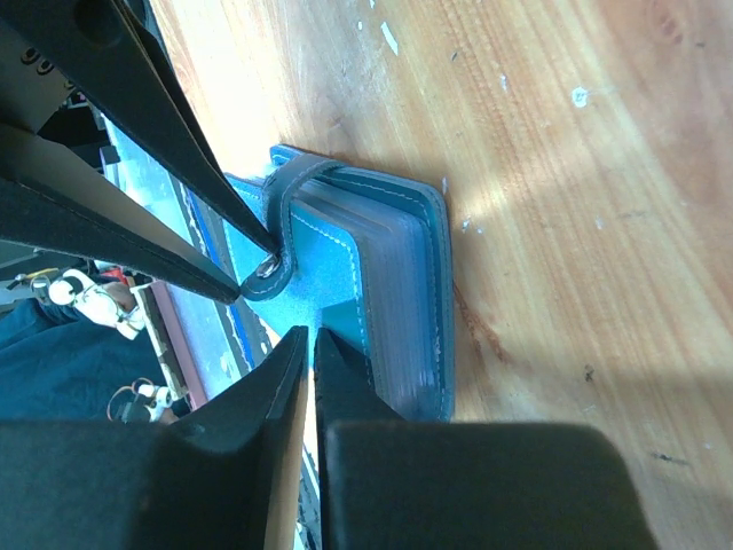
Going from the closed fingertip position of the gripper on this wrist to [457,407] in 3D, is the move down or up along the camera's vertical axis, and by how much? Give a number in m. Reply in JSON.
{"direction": "down", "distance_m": 0.019}

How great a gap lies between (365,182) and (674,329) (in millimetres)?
80

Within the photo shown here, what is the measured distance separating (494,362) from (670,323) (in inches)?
1.85

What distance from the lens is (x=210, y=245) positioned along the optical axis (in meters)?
0.363

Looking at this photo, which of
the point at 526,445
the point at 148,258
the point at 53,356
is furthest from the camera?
the point at 53,356

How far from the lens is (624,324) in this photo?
9.0 cm

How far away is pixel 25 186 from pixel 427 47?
89 millimetres

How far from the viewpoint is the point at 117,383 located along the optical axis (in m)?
1.006

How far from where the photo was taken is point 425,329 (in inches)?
5.08

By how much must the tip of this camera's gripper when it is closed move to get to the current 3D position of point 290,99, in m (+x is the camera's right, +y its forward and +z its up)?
(-0.011, 0.027, 0.082)

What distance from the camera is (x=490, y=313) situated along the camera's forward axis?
0.119 meters

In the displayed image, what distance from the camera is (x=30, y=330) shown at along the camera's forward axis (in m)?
1.055

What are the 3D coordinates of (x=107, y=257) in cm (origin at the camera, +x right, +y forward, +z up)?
(-6.2, 11.3, 0.4)

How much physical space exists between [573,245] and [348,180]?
68 millimetres

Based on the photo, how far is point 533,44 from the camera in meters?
0.087

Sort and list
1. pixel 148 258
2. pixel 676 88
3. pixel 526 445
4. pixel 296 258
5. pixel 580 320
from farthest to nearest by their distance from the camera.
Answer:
pixel 296 258 → pixel 148 258 → pixel 580 320 → pixel 676 88 → pixel 526 445

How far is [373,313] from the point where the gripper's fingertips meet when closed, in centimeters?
3.9

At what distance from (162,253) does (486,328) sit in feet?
0.272

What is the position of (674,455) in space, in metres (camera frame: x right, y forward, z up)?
(0.053, 0.090, -0.032)

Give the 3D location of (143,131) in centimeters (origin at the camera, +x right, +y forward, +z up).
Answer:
(-4.8, 10.3, 3.1)

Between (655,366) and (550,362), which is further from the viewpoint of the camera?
(550,362)

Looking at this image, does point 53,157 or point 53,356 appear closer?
point 53,157

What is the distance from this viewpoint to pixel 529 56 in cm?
8.9

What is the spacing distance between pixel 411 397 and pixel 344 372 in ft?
0.116

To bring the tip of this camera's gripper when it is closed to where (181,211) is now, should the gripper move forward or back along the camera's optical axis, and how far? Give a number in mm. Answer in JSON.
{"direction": "forward", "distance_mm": 274}

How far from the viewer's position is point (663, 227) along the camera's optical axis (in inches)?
3.09

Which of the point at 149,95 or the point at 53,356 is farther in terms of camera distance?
the point at 53,356
